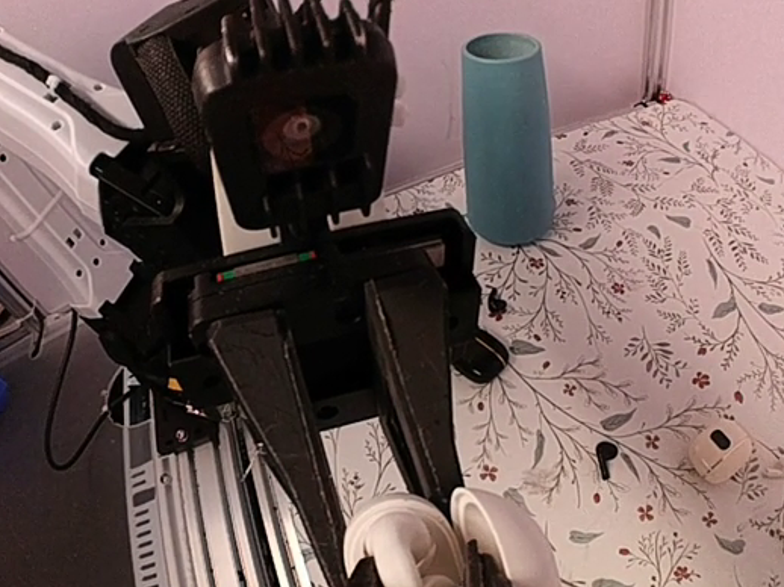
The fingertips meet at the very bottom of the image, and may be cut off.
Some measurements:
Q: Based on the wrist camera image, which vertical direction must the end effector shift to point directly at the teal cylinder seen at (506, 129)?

up

